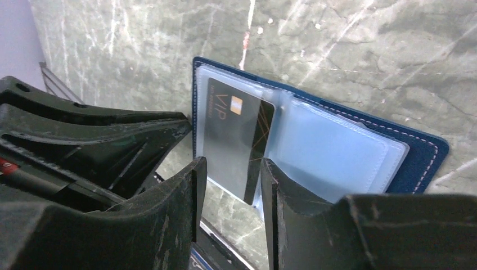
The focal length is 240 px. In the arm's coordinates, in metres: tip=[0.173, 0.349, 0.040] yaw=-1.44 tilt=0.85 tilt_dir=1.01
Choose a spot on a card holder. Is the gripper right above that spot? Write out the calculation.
Card holder: pixel (398, 140)
Spot straight below the gripper: (255, 153)
Error right in the image ~ 0.077 m
Error up in the image ~ 0.027 m
Image right, in the arm's axes = (cos(yaw), sin(yaw)) = (cos(-1.44), sin(-1.44)) = (0.130, -0.991)
Image up, in the arm's axes = (-sin(yaw), cos(yaw)) = (0.991, 0.130)
Move = error right * image right + error up * image up = 0.077 * (0.130, -0.991) + 0.027 * (0.991, 0.130) = (0.037, -0.073) m
Goal = tip + move = (0.173, 0.349) + (0.037, -0.073) = (0.210, 0.276) m
Distance to move = sqrt(0.037**2 + (-0.073)**2) = 0.082 m
Lined up (within 0.02 m)? 0.082 >= 0.02, so no
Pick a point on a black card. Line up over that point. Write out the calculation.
Black card: pixel (239, 116)
Spot straight below the gripper: (255, 153)
Error right in the image ~ -0.012 m
Error up in the image ~ 0.023 m
Image right, in the arm's axes = (cos(yaw), sin(yaw)) = (cos(-1.44), sin(-1.44)) = (0.130, -0.991)
Image up, in the arm's axes = (-sin(yaw), cos(yaw)) = (0.991, 0.130)
Move = error right * image right + error up * image up = -0.012 * (0.130, -0.991) + 0.023 * (0.991, 0.130) = (0.021, 0.015) m
Goal = tip + move = (0.173, 0.349) + (0.021, 0.015) = (0.194, 0.364) m
Distance to move = sqrt(0.021**2 + 0.015**2) = 0.026 m
Lined up to begin with (within 0.02 m)? 0.026 >= 0.02, so no
